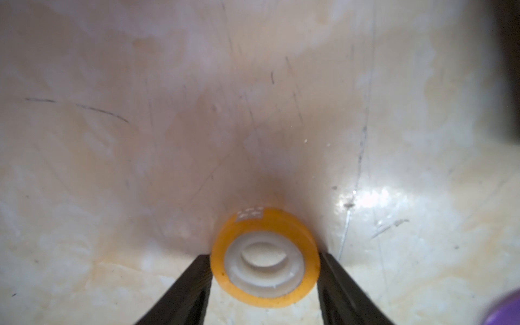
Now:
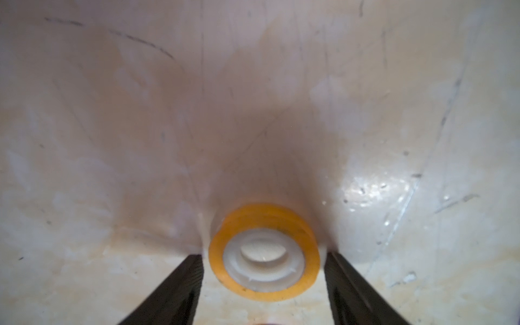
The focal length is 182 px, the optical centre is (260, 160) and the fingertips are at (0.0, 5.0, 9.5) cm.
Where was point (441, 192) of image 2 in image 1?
[373, 219]
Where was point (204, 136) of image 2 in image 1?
[161, 182]
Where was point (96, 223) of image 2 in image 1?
[77, 260]
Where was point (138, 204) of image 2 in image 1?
[112, 242]
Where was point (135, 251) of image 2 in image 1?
[113, 283]
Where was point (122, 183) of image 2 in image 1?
[96, 224]
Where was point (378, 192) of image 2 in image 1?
[318, 221]
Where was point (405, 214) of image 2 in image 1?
[345, 240]
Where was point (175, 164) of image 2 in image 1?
[140, 206]
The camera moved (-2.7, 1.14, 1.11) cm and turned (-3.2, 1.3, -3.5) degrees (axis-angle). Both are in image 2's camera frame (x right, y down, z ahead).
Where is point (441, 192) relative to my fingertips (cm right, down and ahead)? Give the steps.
Same point in image 1: (373, 219)
Lens distortion: small
Corrected for the turn = (373, 219) rotated by (3.2, -1.3, 3.5) degrees = (362, 214)
Parallax in x = 362 - 441 = -79 px
Pixels from centre = 362 - 260 = 102 px
Depth = (focal length * move right - pixels from centre * move ahead) / parallax = (182 * (-2.7) - 102 * 1.11) / (-79) = (-491.4 - 113.22) / (-79) = -604.62 / (-79) = 7.7 cm
Right of the camera = (x - centre x) * depth / focal length = (441 - 260) * 7.7 / 182 = 7.7 cm
Down from the camera = (y - centre y) * depth / focal length = (192 - 160) * 7.7 / 182 = 1.4 cm
Offset = (right, down, depth) - fingertips = (7.7, 1.4, 7.7) - (0.0, 5.0, 9.5) = (7.7, -3.6, -1.8) cm
Between the fingers? no
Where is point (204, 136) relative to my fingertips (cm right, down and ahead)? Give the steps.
Same point in image 1: (161, 182)
Lens distortion: small
Corrected for the turn = (161, 182) rotated by (3.2, -1.3, 3.5) degrees = (155, 166)
Parallax in x = 155 - 204 = -49 px
Pixels from centre = 155 - 260 = -105 px
Depth = (focal length * move right - pixels from centre * move ahead) / parallax = (182 * (-2.7) - (-105) * 1.11) / (-49) = (-491.4 - (-116.55)) / (-49) = -374.85 / (-49) = 7.7 cm
Right of the camera = (x - centre x) * depth / focal length = (204 - 260) * 7.7 / 182 = -2.4 cm
Down from the camera = (y - centre y) * depth / focal length = (136 - 160) * 7.7 / 182 = -1.0 cm
Offset = (right, down, depth) - fingertips = (-2.4, -1.0, 7.7) - (0.0, 5.0, 9.5) = (-2.4, -6.0, -1.8) cm
Between the fingers? no
